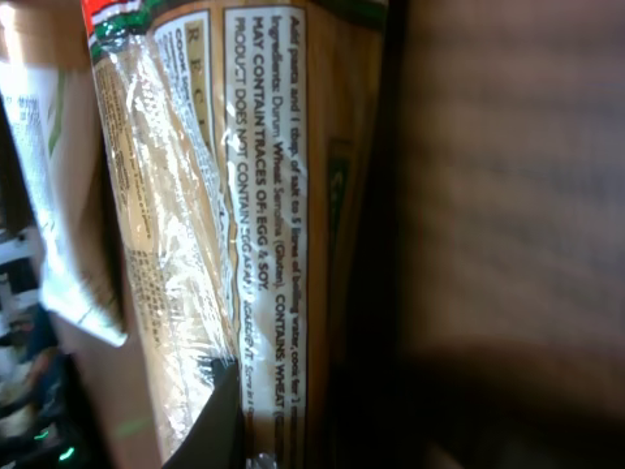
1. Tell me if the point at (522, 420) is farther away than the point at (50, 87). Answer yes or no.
no
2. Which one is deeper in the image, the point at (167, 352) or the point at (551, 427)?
the point at (167, 352)
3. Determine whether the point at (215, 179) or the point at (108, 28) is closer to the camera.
the point at (215, 179)
